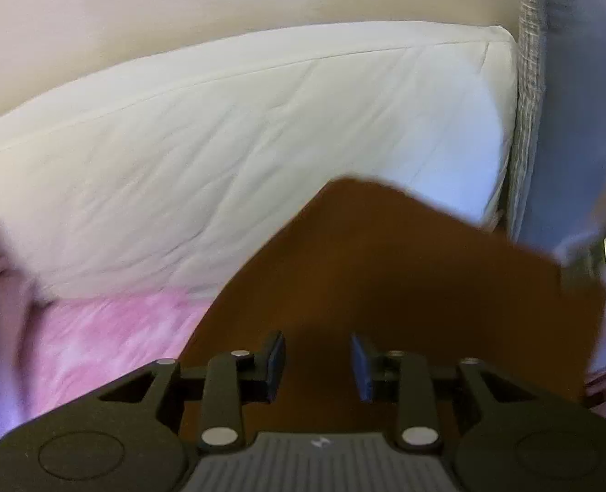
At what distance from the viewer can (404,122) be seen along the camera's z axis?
14.00 inches

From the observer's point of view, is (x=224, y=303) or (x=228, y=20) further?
(x=228, y=20)

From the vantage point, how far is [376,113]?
346 mm

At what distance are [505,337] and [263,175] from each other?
0.947 ft

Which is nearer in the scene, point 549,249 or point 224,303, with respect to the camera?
point 224,303

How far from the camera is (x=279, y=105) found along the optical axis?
0.34 metres

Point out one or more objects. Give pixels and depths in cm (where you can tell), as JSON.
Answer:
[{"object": "blue pillow", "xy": [579, 115], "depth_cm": 29.3}, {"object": "rust-brown garment", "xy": [410, 284]}, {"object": "big white duvet", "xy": [245, 147], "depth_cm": 34.9}]

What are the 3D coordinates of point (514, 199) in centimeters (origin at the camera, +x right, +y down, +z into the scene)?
(29.4, -6.7, 41.1)

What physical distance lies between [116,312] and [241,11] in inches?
16.75

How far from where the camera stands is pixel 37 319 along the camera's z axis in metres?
0.42

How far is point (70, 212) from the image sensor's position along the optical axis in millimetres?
365

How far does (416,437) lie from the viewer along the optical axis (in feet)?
0.19

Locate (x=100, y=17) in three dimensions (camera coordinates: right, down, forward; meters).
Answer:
(-0.274, -0.305, 0.321)

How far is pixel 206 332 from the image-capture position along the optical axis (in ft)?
0.77

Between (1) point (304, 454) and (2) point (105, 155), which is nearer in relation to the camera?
(1) point (304, 454)

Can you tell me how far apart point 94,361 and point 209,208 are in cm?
25.6

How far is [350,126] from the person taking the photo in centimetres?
34.8

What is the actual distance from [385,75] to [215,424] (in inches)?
14.64
